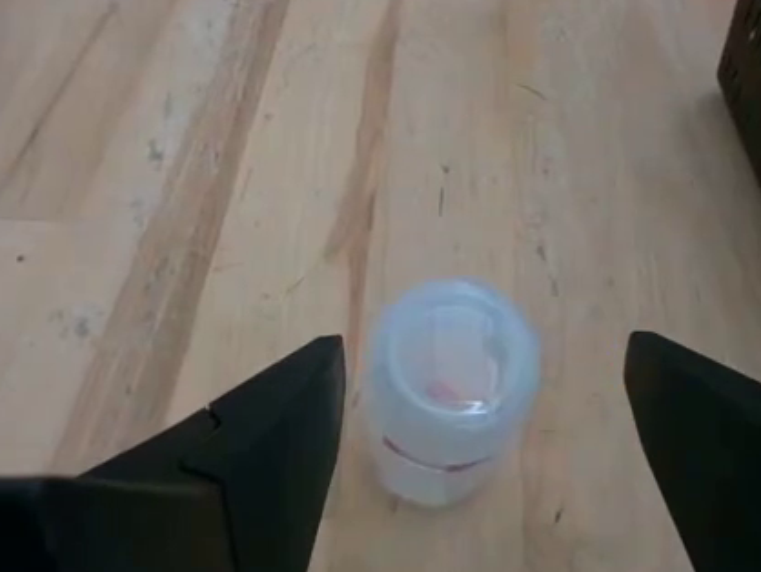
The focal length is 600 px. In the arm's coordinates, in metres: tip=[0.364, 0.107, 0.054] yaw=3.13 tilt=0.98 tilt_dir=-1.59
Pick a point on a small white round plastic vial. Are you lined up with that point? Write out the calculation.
Small white round plastic vial: at (454, 372)
Going straight down, the gripper lands at: (484, 361)
Error right in the picture ≈ -0.005 m
Error up in the picture ≈ -0.003 m
Picture right, in the arm's axes = (cos(yaw), sin(yaw)) = (cos(3.13), sin(3.13)) = (-1.000, 0.012)
Picture up, in the arm's axes = (-sin(yaw), cos(yaw)) = (-0.012, -1.000)
Move = error right × picture right + error up × picture up = -0.005 × (-1.000, 0.012) + (-0.003) × (-0.012, -1.000) = (0.005, 0.003) m
New position = tip + move = (0.364, 0.107) + (0.005, 0.003) = (0.369, 0.110) m
Length of the move = √(0.005² + 0.003²) = 0.006 m
Lined up (within 0.02 m)? 0.006 < 0.02, so yes
